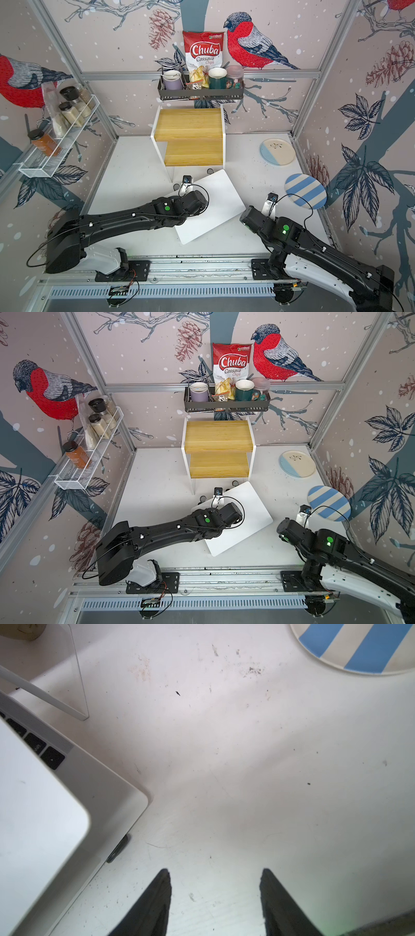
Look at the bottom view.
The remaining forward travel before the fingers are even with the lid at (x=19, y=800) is 1.1 in.
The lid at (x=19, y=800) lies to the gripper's left.
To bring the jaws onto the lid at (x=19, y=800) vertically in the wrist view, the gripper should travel 1.1 in up.
